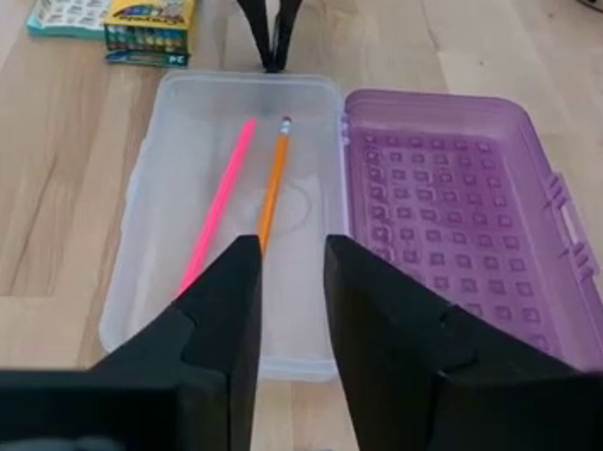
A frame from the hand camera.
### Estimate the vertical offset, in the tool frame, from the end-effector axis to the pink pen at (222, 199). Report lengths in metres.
down by 0.100m

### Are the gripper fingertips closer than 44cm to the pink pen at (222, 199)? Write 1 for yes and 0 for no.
1

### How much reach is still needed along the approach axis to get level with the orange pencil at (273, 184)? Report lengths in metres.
0.255m

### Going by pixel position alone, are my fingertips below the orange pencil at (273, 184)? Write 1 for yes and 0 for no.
1

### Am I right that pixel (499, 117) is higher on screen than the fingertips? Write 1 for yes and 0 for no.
1

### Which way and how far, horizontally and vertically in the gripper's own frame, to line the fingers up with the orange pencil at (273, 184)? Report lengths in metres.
right by 0.013m, down by 0.093m

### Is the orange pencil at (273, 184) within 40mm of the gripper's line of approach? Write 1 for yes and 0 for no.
0

